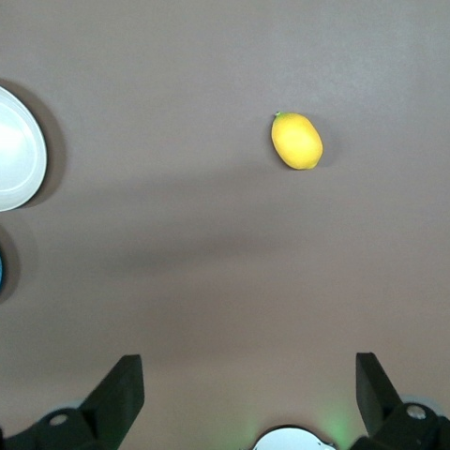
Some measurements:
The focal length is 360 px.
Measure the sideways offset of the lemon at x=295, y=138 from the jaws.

Right by 0.044 m.

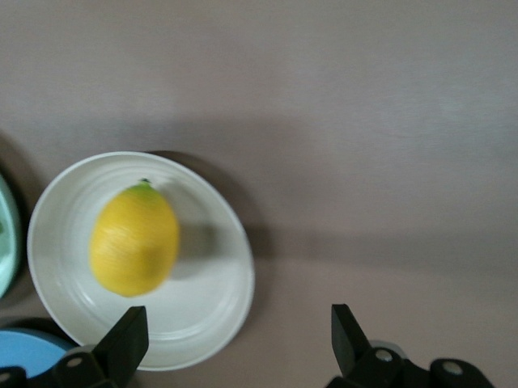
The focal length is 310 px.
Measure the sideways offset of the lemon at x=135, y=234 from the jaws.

Left by 0.076 m.

